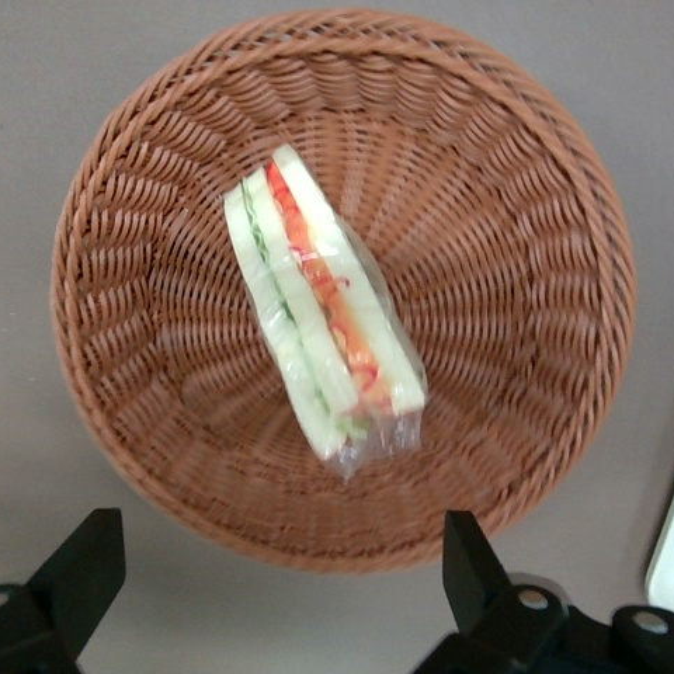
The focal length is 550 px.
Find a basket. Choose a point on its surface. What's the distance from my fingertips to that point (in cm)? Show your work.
Where the fingertips would meet: pixel (287, 518), depth ≈ 16.3 cm
Basket: pixel (509, 280), depth ≈ 30.2 cm
Forward = object depth − fingertip depth = 30.2 − 16.3 = 13.9 cm
Right of the fingertips ≈ 11.3 cm
Down from the fingertips ≈ -8.8 cm
Distance = √(forward² + right² + down²) = √(13.9² + 11.3² + (-8.8)²) = 20.0 cm
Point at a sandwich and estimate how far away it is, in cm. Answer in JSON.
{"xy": [322, 330], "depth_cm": 22.0}
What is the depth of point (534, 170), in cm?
25.8
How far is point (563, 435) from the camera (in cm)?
28.7
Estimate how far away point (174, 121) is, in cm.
25.5
